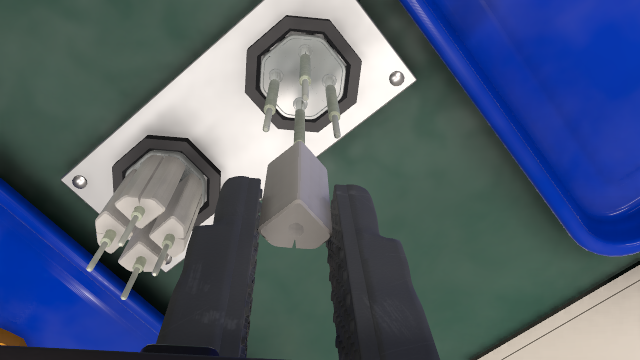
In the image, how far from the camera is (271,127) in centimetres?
25.8

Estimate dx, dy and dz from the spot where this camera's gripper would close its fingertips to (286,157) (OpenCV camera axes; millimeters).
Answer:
(-3, -16, 12)

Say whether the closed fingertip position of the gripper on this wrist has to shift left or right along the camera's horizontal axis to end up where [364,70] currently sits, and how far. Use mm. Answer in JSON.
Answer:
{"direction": "right", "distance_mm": 27}

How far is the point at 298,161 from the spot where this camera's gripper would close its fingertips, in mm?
15

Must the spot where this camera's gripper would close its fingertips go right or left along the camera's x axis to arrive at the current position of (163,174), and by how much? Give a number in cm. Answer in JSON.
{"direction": "left", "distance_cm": 5.9}

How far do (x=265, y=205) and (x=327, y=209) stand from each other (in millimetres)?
17

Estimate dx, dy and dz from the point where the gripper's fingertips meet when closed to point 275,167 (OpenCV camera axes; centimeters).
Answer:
(-0.7, -1.3, 1.2)

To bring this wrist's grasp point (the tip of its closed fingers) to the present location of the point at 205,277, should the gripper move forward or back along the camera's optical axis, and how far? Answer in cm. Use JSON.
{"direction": "back", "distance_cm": 5.2}

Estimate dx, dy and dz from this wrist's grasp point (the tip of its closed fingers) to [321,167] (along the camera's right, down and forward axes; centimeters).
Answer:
(0.8, -1.3, 1.6)

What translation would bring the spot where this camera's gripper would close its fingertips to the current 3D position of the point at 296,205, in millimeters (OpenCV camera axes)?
(1, -3, -21)

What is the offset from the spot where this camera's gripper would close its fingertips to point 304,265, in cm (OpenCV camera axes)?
(-0.1, 3.7, 13.8)

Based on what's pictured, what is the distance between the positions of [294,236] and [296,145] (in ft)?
0.132

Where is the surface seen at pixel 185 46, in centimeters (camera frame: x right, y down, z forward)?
(-6.0, -6.0, 25.1)

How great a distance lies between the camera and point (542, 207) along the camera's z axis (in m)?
0.290

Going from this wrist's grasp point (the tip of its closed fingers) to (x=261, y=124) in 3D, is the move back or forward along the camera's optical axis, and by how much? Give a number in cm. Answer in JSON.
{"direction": "forward", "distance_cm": 9.4}

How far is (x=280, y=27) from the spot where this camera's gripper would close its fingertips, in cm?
10.2

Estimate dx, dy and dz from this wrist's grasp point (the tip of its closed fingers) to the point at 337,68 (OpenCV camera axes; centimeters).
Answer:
(1.5, -5.7, 7.9)

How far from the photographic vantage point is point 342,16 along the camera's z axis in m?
0.238

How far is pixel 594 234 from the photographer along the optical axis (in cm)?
27.6
